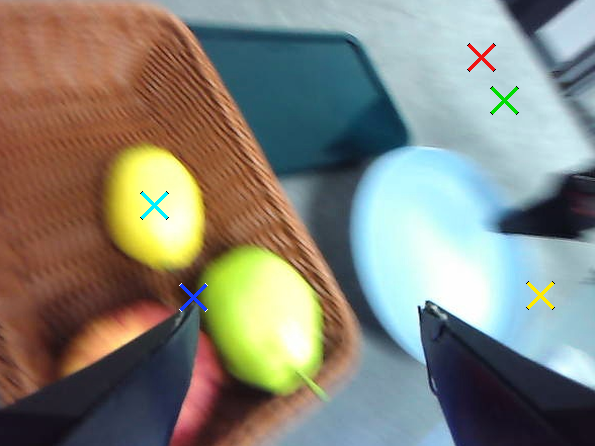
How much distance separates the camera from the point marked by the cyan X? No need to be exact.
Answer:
approx. 0.28 m
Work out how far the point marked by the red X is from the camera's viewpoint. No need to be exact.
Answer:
approx. 0.77 m
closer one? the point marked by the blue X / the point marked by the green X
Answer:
the point marked by the blue X
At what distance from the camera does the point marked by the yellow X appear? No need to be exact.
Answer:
approx. 0.57 m
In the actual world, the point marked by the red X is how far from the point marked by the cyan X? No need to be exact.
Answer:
approx. 0.69 m
